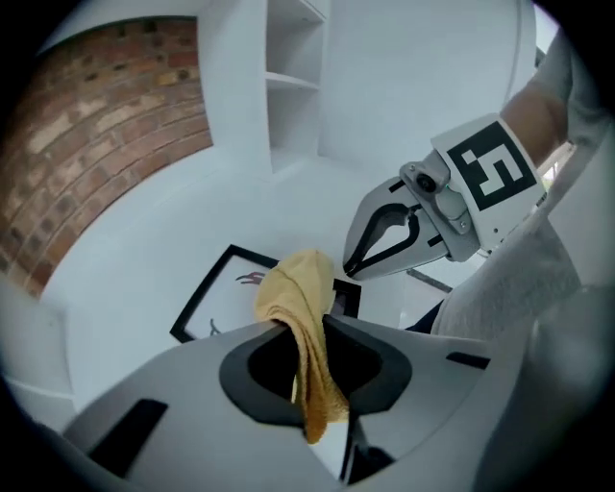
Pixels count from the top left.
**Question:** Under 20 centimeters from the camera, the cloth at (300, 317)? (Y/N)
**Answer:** Y

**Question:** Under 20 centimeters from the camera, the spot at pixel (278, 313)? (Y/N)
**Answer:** Y

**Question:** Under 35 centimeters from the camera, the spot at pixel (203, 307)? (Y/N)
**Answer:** Y

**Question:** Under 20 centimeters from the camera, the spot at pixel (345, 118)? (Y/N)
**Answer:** N

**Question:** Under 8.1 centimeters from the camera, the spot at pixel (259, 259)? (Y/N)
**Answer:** N

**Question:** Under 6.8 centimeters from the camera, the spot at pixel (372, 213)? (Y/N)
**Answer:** N

